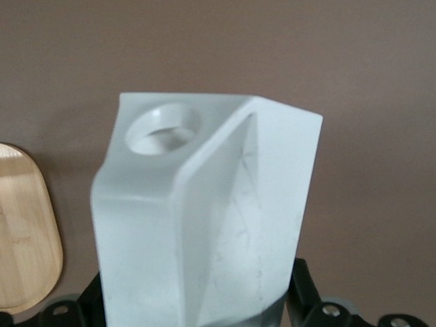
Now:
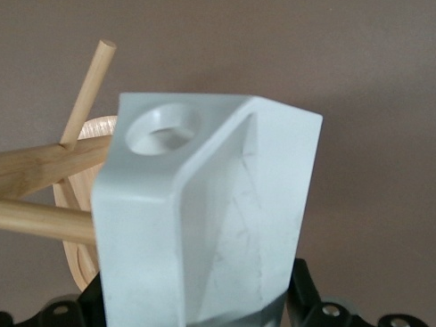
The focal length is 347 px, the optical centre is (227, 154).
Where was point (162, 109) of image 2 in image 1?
moved
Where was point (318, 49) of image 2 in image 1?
[165, 87]
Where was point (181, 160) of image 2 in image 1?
moved
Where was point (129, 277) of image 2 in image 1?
moved
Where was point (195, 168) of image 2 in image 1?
moved
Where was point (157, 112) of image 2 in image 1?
moved
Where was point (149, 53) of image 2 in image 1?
[20, 91]
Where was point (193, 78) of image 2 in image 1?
[59, 111]
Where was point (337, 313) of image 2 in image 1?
on the gripper
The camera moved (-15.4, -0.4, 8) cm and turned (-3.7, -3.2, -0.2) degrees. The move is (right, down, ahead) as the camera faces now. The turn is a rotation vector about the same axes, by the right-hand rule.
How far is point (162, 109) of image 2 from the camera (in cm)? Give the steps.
In image 1: it moved, so can't triangulate
Depth by eye ~ 11.7 cm
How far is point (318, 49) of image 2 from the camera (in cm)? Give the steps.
In image 1: (165, 87)
Lens distortion: small
Without the rotation = (165, 87) rotated by (3.7, 3.2, 0.2) degrees = (184, 64)
Disparity in x = 184 - 318 = -134 px
Pixels from centre = 184 - 227 = -43 px
Depth = (focal length * move right - pixels from centre * move ahead) / disparity = (347 * (-15.4) - (-43) * 8) / (-134) = (-5343.8 - (-344)) / (-134) = -4999.8 / (-134) = 37.3 cm
